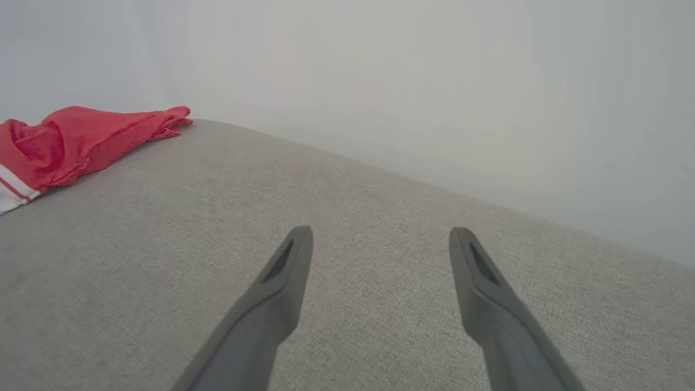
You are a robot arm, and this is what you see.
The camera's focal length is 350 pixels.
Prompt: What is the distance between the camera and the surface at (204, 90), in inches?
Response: From where the picture was taken, the surface at (204, 90) is about 30.7 inches away.

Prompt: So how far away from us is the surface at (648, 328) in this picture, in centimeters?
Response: The surface at (648, 328) appears at a camera distance of 20.2 centimeters.

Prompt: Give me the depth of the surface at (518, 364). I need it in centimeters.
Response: From where the picture was taken, the surface at (518, 364) is about 6.5 centimeters away.

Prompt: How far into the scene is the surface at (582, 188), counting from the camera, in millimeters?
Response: The surface at (582, 188) sits 403 millimeters from the camera.

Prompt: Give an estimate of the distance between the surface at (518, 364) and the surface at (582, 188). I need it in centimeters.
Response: The 3D distance between the surface at (518, 364) and the surface at (582, 188) comes to 42.7 centimeters.

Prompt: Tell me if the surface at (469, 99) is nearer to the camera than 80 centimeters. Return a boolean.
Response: True

